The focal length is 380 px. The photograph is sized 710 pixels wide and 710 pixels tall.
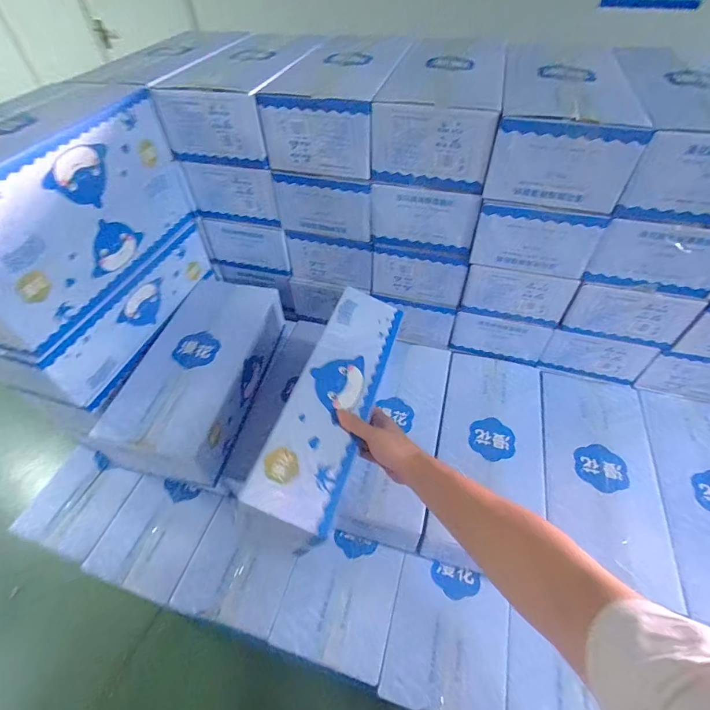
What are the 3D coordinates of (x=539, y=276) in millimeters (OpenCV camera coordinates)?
(327, -140, 677)

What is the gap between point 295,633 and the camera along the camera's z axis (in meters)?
0.628

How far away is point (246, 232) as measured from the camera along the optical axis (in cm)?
81.2

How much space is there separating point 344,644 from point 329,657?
0.028m

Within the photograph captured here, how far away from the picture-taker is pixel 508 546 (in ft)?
1.352

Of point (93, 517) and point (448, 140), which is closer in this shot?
point (448, 140)

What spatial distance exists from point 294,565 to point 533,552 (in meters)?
0.455

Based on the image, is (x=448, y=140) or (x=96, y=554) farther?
(x=96, y=554)

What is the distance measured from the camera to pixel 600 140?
503 mm

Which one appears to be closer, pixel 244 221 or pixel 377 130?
pixel 377 130

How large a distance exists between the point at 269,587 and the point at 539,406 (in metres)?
0.613

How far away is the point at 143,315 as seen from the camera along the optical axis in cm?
73.1

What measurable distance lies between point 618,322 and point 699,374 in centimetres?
21.0

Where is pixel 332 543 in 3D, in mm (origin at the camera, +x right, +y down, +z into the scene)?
(-43, 354, 717)

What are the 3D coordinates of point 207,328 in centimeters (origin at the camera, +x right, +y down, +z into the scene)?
(-29.5, -5.4, 76.0)

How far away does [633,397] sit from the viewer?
0.782 m

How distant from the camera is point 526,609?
1.279ft

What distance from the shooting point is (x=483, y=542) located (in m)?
0.430

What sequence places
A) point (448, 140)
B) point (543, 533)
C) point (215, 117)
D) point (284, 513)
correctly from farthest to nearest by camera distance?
point (215, 117)
point (448, 140)
point (284, 513)
point (543, 533)

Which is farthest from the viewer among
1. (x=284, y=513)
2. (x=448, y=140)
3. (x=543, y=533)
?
(x=448, y=140)

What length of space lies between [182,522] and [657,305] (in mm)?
948

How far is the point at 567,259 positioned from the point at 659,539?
0.477 meters

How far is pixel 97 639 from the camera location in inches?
53.08
